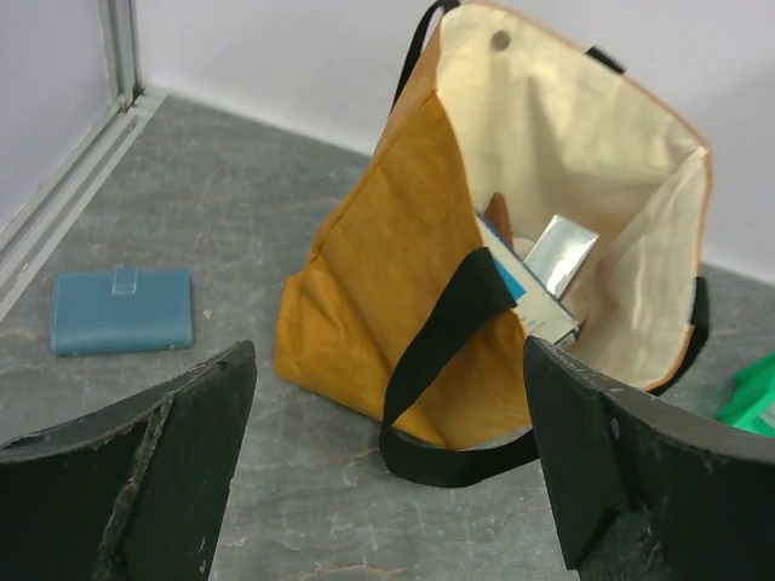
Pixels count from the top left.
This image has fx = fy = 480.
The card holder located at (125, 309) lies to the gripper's left.
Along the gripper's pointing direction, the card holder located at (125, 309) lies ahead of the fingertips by 16.6 centimetres.
